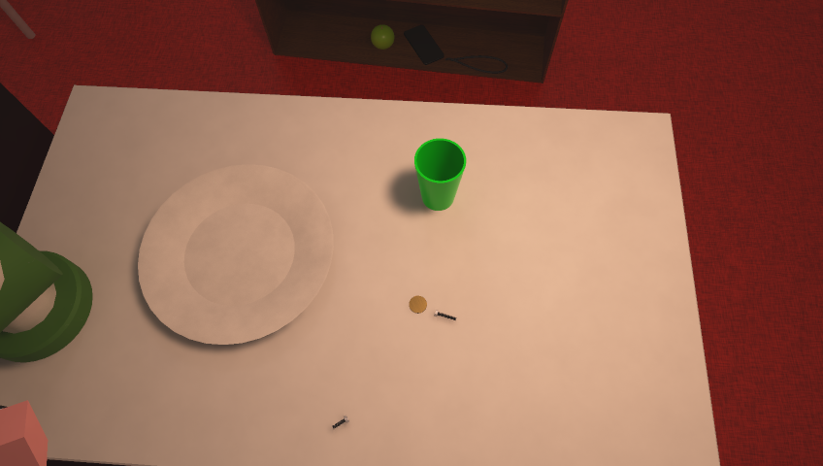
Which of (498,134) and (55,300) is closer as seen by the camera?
(55,300)

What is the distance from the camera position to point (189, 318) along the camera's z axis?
72.4 centimetres

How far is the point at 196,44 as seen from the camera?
194.0 cm

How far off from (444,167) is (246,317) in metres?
0.328

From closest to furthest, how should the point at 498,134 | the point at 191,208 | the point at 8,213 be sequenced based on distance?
1. the point at 191,208
2. the point at 498,134
3. the point at 8,213

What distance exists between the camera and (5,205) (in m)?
0.950

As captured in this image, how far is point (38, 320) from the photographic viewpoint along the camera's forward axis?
698 millimetres

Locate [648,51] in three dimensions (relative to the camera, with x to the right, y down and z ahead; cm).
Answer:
(78.9, -60.2, 189.7)

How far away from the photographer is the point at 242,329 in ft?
2.349

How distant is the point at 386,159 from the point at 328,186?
0.308 ft

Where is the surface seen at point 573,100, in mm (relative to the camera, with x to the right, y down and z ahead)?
(516, -423, 1820)

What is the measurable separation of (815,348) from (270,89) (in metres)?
1.735

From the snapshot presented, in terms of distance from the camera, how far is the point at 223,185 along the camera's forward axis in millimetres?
804

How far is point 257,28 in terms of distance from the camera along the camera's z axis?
77.33 inches

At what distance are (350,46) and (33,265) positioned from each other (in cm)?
146.2

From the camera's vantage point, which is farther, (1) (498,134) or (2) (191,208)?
(1) (498,134)

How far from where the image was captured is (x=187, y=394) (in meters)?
0.699
